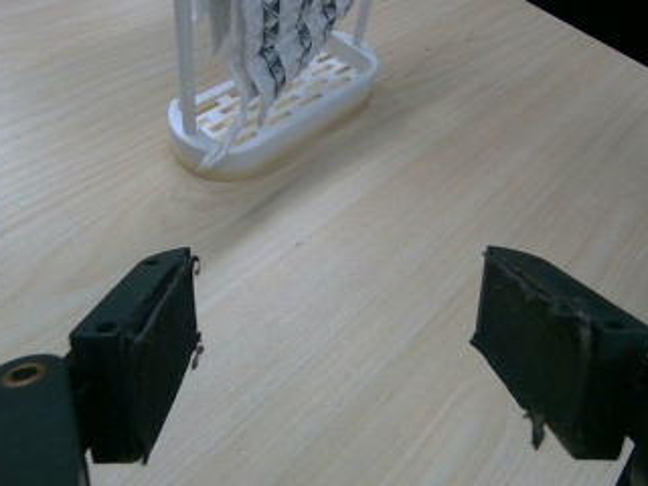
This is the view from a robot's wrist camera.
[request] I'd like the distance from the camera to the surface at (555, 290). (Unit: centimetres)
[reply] 7.8 centimetres
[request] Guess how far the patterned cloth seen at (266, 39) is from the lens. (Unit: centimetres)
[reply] 20.1 centimetres
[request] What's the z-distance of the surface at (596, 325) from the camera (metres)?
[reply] 0.068 metres
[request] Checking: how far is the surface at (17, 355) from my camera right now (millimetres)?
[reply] 184 millimetres
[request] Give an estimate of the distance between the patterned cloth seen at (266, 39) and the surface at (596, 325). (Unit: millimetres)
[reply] 183 millimetres
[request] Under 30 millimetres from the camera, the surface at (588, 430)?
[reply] nope
